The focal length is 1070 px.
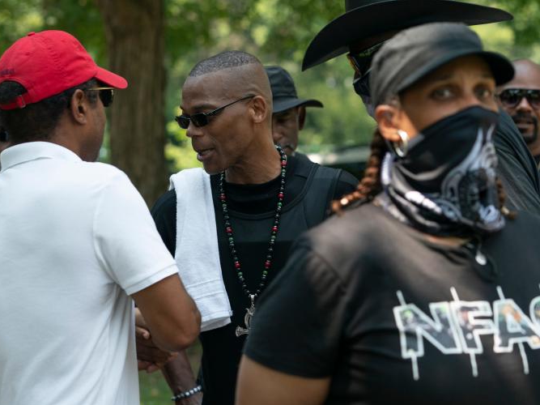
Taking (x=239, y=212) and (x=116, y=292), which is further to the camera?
(x=239, y=212)

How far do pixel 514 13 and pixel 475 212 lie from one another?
14148 mm

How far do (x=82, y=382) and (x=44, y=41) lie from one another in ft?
3.28

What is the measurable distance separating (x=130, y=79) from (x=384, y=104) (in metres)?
8.82

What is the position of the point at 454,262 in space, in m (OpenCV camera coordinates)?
(0.40, 0.13, 2.28)

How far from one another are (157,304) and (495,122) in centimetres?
104

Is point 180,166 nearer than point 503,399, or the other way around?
point 503,399

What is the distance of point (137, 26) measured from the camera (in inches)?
431

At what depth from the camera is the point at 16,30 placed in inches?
632

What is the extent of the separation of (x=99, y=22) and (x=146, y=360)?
11769 millimetres

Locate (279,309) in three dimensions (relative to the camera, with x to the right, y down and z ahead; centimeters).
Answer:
(2, 22, 223)

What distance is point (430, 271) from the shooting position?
7.39 ft

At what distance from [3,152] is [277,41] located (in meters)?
15.3

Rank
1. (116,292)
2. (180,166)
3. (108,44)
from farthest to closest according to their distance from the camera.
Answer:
(180,166) > (108,44) > (116,292)

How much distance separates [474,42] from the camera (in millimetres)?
2347

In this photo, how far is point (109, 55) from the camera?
1102 centimetres

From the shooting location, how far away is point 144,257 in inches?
110

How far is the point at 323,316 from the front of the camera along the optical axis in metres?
2.21

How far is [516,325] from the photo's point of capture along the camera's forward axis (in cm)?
228

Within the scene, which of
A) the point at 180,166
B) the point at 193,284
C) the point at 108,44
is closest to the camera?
the point at 193,284

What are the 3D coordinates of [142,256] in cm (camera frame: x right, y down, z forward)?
(-34, 14, 280)

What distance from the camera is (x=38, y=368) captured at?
284 cm
